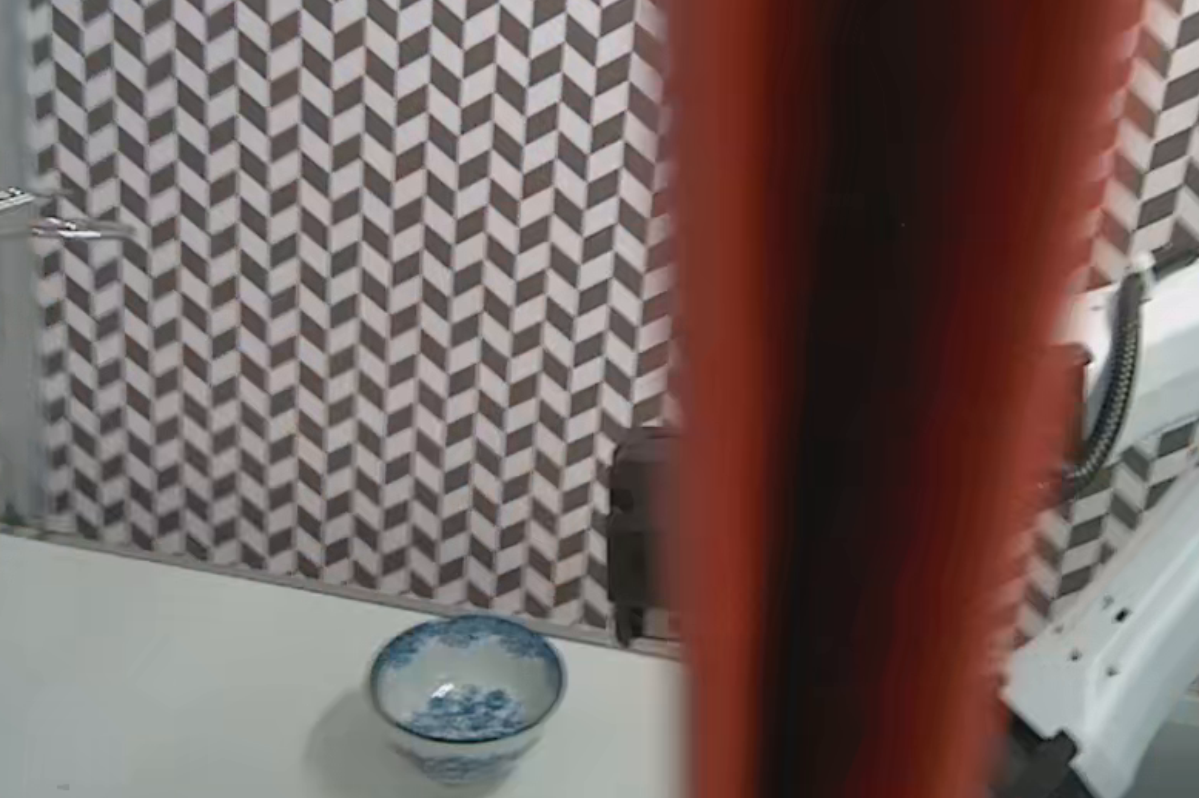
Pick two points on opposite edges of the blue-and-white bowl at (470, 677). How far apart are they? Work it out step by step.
Real size ≈ 11.3 cm
Edge pixels: (401, 752), (526, 628)
Size in the image = sqrt((526 - 401)^2 + (752 - 628)^2) = 176 px
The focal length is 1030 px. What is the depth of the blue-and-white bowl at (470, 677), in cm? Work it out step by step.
Depth = focal length * real size / size in the image = 1030 * 11.3 / 176 = 66.1 cm
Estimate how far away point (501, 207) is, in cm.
79.0
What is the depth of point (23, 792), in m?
0.58
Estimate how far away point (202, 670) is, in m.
0.69
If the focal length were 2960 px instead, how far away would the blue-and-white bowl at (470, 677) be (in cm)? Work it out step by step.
Depth = focal length * real size / size in the image = 2960 * 11.3 / 176 = 190.0 cm
